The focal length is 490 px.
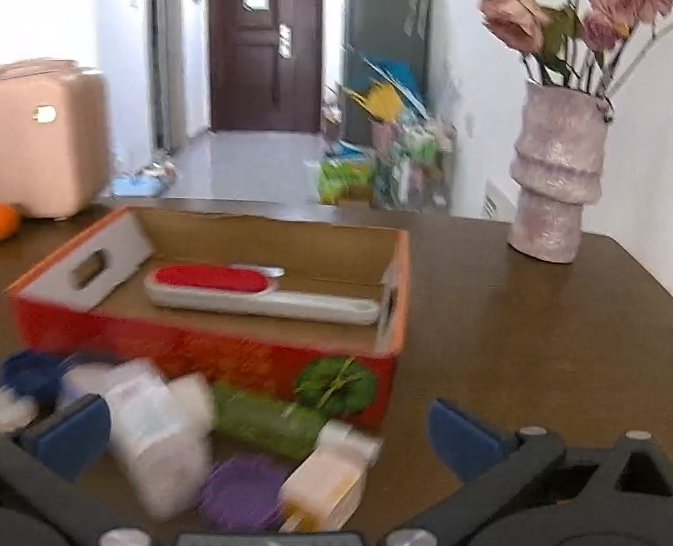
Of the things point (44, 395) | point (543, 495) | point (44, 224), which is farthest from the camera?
point (44, 224)

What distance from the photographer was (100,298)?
469 mm

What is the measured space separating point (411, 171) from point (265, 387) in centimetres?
199.1

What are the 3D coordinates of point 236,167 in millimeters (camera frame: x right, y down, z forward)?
(-786, -853, 3792)

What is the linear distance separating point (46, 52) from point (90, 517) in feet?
10.65

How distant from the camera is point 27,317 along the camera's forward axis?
35.7 cm

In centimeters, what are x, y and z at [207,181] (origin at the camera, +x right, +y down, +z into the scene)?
(-93.6, -68.1, 344.8)

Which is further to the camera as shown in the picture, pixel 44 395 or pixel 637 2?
pixel 637 2

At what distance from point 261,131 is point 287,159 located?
40.98 inches

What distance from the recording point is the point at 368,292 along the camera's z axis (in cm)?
53.2

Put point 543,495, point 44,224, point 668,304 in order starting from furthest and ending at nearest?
point 44,224 > point 668,304 > point 543,495

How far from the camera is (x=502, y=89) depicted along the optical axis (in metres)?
1.50

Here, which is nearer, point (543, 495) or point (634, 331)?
point (543, 495)

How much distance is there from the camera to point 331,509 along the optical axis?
24.3 cm

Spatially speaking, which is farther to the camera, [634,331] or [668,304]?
[668,304]

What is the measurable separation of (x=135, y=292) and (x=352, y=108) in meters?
2.84

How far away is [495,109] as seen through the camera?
5.223 feet

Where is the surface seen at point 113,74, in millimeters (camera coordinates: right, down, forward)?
(-1408, -1315, 2741)

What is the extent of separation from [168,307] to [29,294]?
0.14 metres

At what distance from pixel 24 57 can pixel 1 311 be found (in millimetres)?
2897

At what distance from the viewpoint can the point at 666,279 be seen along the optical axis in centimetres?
62.2

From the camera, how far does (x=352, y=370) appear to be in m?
0.33

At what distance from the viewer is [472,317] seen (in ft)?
1.67
